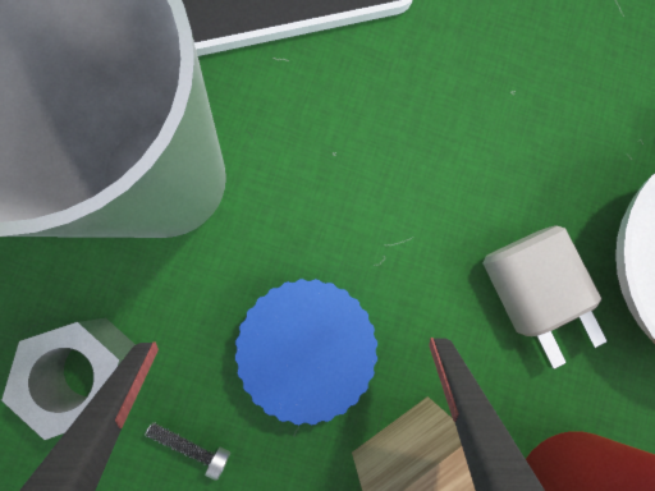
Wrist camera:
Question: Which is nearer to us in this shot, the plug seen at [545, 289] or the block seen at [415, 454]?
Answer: The closer one is the block.

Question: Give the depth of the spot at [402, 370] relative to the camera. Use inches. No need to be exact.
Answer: I'd say 7 inches.

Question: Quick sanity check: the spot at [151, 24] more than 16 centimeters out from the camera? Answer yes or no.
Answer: no

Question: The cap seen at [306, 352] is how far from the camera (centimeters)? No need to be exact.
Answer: The depth is 15 centimeters.

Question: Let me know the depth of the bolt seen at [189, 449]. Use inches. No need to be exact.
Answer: 6 inches.

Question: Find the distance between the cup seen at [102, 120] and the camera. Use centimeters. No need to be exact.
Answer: Approximately 15 centimeters.

